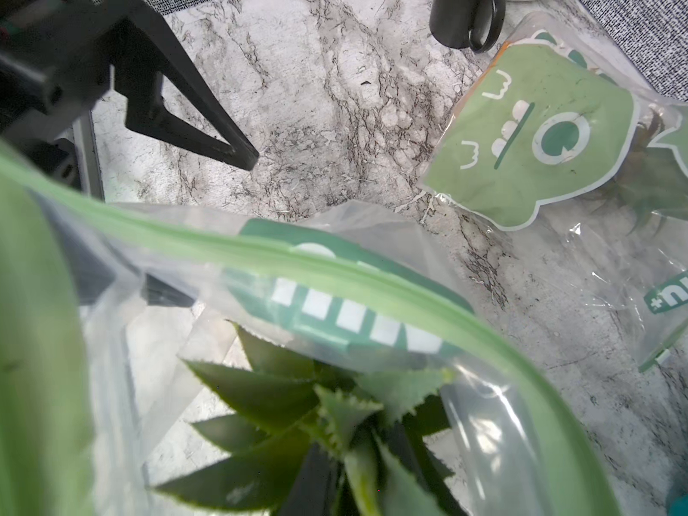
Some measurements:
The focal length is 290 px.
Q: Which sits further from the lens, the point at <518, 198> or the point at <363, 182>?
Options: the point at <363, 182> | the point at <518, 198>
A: the point at <363, 182>
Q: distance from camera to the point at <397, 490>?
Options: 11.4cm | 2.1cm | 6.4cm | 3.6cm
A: 6.4cm
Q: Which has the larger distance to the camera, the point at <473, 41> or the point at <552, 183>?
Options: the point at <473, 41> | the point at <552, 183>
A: the point at <473, 41>
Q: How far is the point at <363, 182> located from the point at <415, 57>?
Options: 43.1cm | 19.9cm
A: 19.9cm
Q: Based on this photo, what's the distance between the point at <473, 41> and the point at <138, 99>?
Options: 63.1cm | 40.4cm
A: 40.4cm
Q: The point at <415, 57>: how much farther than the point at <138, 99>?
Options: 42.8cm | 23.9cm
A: 23.9cm
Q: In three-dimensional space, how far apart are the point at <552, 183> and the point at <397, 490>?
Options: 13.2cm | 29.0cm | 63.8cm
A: 29.0cm
